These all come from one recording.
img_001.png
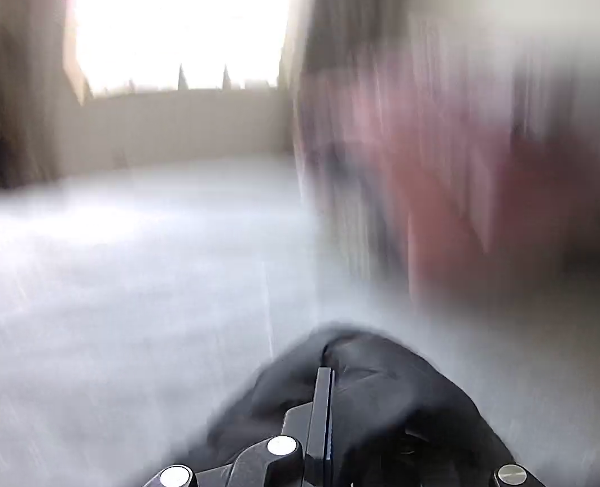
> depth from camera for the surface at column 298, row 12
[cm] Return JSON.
{"estimate_cm": 169.7}
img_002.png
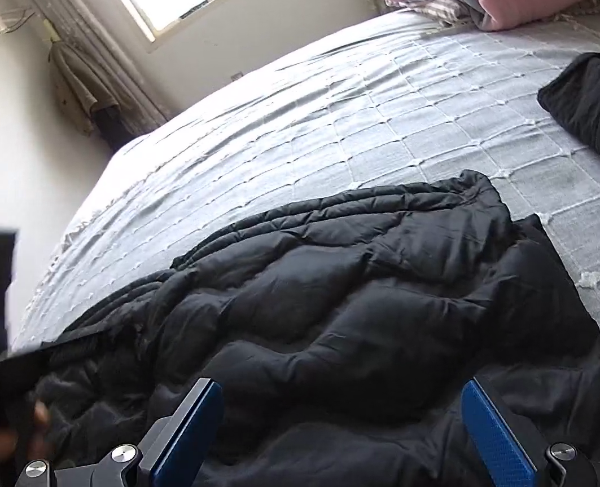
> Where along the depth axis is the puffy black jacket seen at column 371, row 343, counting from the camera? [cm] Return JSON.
{"estimate_cm": 14.4}
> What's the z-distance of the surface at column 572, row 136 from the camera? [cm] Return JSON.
{"estimate_cm": 25.3}
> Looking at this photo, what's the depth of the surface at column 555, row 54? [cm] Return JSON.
{"estimate_cm": 37.6}
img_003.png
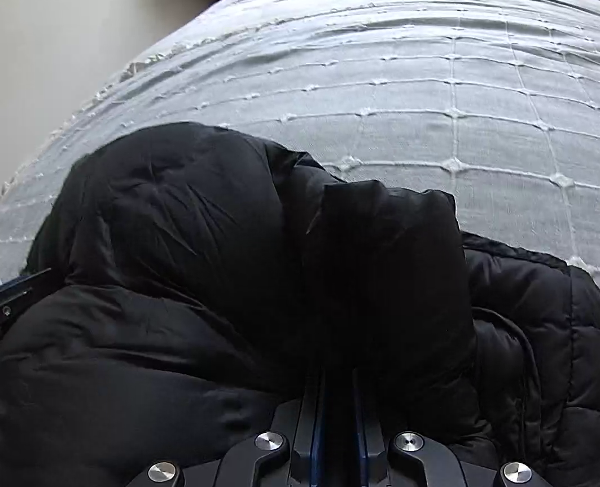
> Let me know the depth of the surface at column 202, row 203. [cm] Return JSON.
{"estimate_cm": 15.4}
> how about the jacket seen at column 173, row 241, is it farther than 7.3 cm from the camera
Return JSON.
{"estimate": true}
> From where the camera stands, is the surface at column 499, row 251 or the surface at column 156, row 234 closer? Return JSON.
{"estimate": "surface at column 499, row 251"}
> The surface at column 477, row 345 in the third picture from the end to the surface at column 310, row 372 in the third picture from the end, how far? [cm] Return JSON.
{"estimate_cm": 41.5}
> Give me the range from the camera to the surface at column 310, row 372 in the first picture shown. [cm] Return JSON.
{"estimate_cm": 13.6}
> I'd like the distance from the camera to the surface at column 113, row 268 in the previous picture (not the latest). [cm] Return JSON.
{"estimate_cm": 56.1}
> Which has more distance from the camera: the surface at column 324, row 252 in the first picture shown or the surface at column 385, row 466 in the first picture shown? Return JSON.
{"estimate": "surface at column 324, row 252 in the first picture shown"}
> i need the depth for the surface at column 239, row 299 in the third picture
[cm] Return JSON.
{"estimate_cm": 13.8}
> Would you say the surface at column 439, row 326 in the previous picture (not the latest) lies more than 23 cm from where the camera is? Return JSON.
{"estimate": false}
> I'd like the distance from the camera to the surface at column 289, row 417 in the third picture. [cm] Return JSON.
{"estimate_cm": 9.2}
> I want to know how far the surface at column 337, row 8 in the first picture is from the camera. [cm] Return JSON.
{"estimate_cm": 170.7}
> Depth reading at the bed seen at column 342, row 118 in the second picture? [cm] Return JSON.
{"estimate_cm": 51.2}
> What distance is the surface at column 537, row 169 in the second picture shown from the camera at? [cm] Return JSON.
{"estimate_cm": 25.1}
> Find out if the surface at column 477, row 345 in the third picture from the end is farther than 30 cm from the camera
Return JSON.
{"estimate": true}
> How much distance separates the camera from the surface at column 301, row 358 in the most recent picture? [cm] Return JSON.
{"estimate_cm": 12.7}
